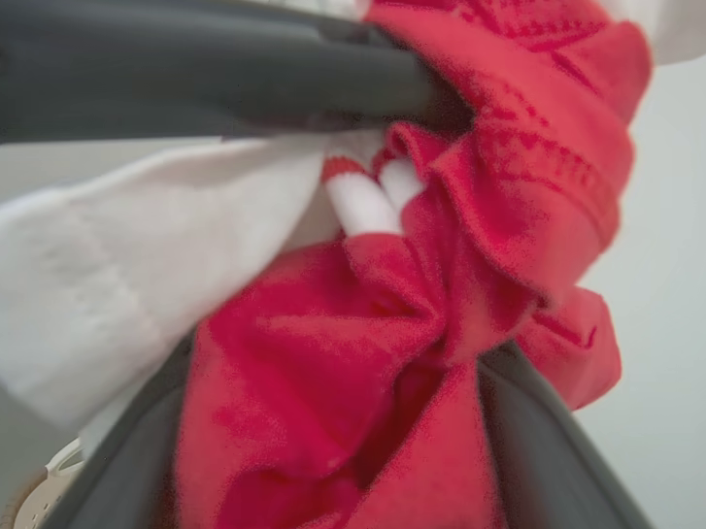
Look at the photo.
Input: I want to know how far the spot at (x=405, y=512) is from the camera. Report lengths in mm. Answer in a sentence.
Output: The z-distance from the camera to the spot at (x=405, y=512) is 71 millimeters.
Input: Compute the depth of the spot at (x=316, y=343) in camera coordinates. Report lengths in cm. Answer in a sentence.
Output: In this image, the depth of the spot at (x=316, y=343) is roughly 7.7 centimeters.
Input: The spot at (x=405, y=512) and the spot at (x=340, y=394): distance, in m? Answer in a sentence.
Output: The distance from the spot at (x=405, y=512) to the spot at (x=340, y=394) is 0.020 meters.
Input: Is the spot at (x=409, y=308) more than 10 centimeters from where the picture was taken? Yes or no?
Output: no
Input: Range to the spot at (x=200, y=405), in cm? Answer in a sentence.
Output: Measured from the camera, the spot at (x=200, y=405) is 7.3 centimeters away.
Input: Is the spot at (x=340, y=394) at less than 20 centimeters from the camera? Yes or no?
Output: yes
